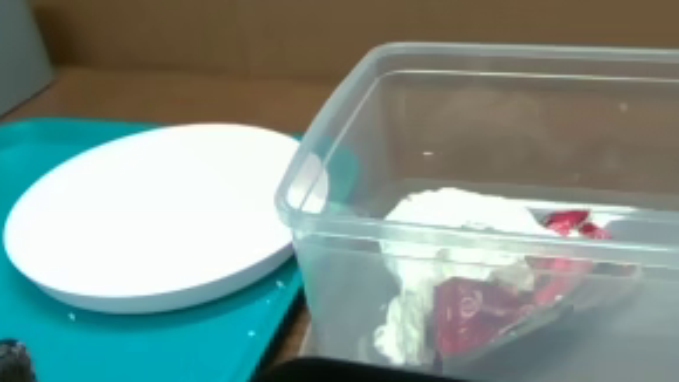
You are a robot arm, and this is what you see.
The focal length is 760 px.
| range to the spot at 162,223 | 47 cm |
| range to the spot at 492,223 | 39 cm |
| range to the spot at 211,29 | 68 cm |
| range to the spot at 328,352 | 33 cm |
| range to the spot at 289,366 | 31 cm |
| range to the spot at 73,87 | 71 cm |
